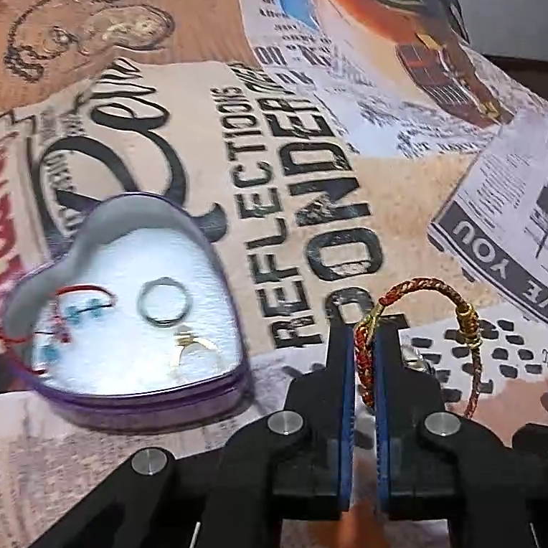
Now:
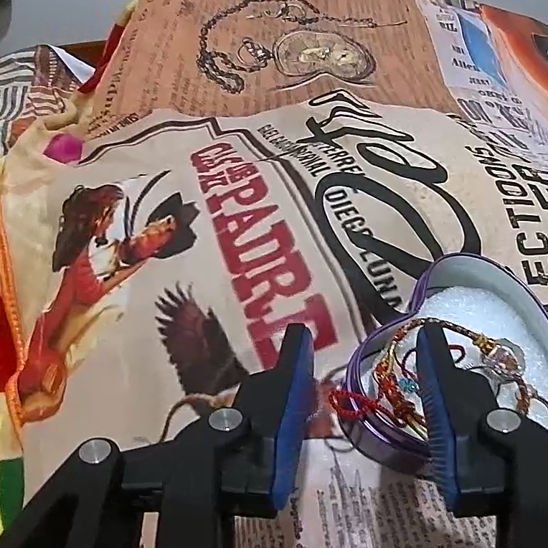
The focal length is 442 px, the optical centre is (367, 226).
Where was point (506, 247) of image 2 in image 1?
[217, 183]
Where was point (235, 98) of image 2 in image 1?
[33, 87]
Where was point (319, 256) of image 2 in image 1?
[27, 219]
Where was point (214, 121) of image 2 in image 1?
[11, 113]
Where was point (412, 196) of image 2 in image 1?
[122, 147]
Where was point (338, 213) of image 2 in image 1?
[52, 176]
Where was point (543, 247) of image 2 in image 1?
[264, 176]
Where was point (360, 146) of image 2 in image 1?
[94, 109]
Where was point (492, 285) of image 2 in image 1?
[164, 222]
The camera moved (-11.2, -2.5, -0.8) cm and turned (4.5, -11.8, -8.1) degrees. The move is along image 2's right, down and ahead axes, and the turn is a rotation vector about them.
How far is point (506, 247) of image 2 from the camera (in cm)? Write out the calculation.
In image 1: (217, 183)
Lens distortion: too large to triangulate
Estimated depth ≈ 25.2 cm
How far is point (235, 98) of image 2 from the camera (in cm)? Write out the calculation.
In image 1: (33, 87)
Lens distortion: too large to triangulate
Estimated depth ≈ 43.1 cm
